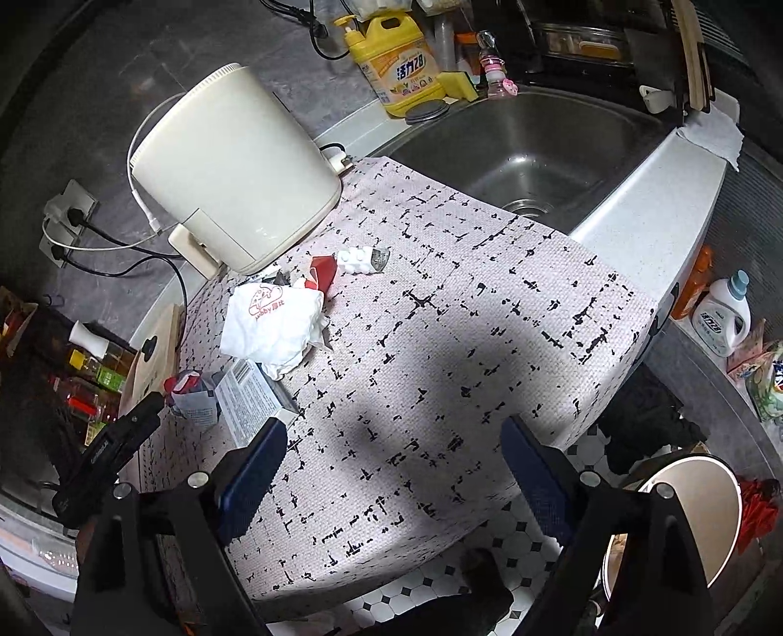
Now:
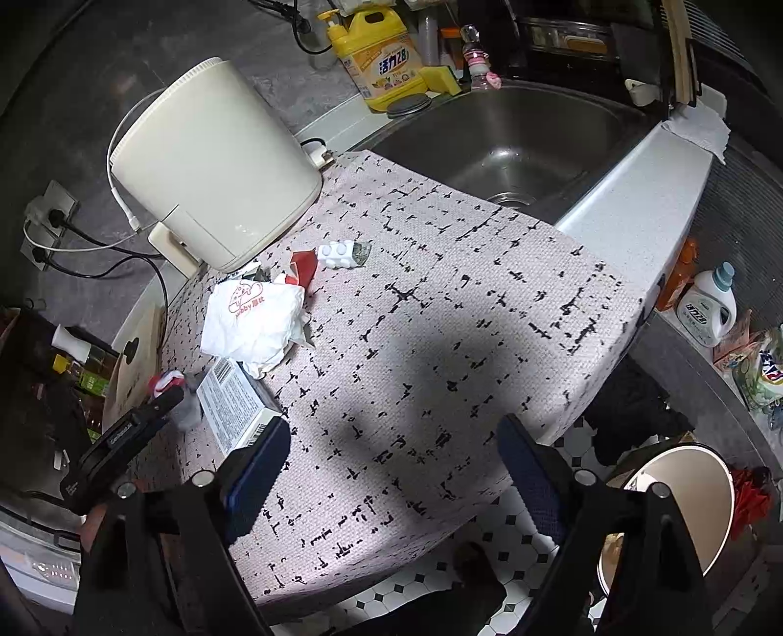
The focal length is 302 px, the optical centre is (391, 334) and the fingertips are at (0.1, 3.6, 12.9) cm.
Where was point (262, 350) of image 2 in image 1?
[281, 353]
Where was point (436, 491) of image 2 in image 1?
[446, 494]
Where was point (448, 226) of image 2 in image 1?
[465, 234]
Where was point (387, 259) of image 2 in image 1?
[405, 266]
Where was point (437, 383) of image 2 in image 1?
[451, 388]
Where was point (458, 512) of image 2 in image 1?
[468, 516]
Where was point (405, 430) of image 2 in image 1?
[419, 434]
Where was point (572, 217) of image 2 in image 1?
[586, 227]
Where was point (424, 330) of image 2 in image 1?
[440, 337]
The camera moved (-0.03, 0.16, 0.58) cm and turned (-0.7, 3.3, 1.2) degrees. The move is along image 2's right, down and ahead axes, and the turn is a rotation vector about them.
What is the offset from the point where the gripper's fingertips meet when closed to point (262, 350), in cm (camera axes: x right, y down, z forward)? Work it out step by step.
Match in image 1: (281, 353)
Lens distortion: small
Corrected for the turn = (281, 353) rotated by (0.7, -3.3, -1.2) degrees = (261, 352)
Parallax in y = 352 - 350 = 2 px, too small to triangulate
Estimated depth ≈ 23.8 cm
Right of the camera ≈ -10.8 cm
Down from the camera ≈ 1.3 cm
From the fingertips = (right, down, depth) - fingertips = (-10.8, 1.3, 23.8) - (0.1, 3.6, 12.9) = (-10.9, -2.3, 10.9) cm
Between the fingers? no
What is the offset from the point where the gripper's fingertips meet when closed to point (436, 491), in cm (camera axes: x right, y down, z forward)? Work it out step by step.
Match in image 1: (446, 494)
Lens distortion: too large to triangulate
Estimated depth ≈ 16.1 cm
Right of the camera ≈ 2.7 cm
Down from the camera ≈ 9.3 cm
From the fingertips = (right, down, depth) - fingertips = (2.7, 9.3, 16.1) - (0.1, 3.6, 12.9) = (2.6, 5.7, 3.2) cm
Between the fingers? no
